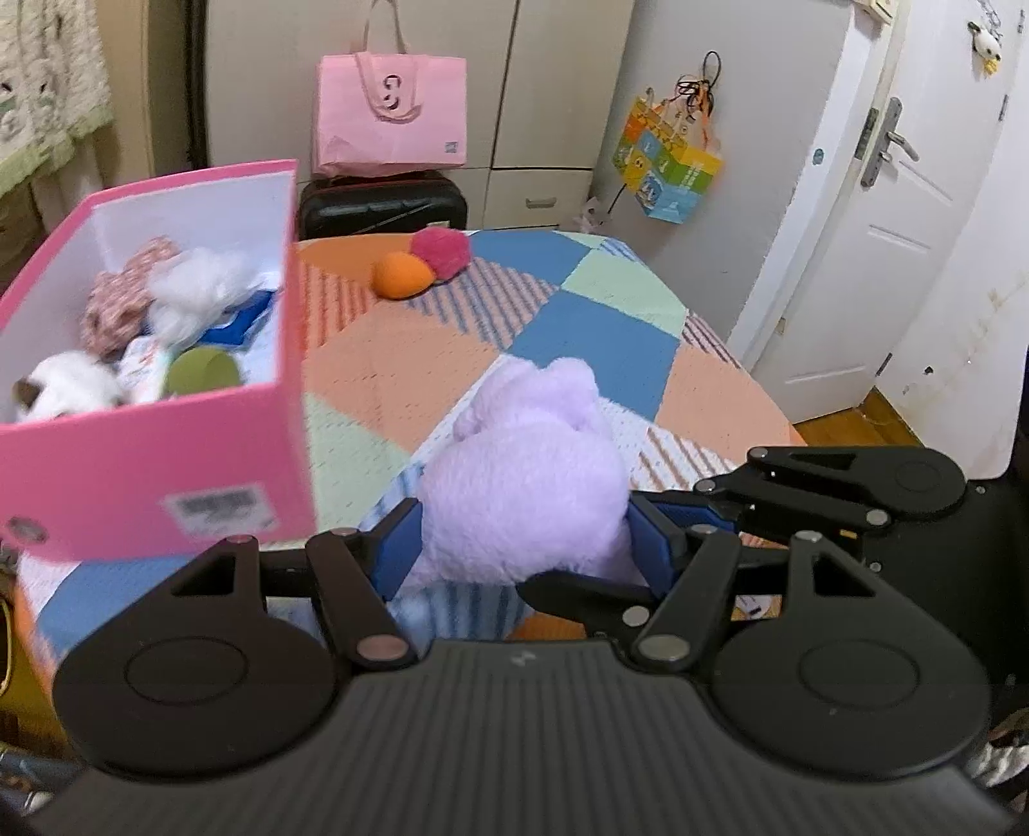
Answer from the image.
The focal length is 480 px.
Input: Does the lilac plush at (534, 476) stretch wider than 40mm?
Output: yes
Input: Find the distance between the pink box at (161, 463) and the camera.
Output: 153mm
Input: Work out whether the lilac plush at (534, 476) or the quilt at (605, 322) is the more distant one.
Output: the quilt
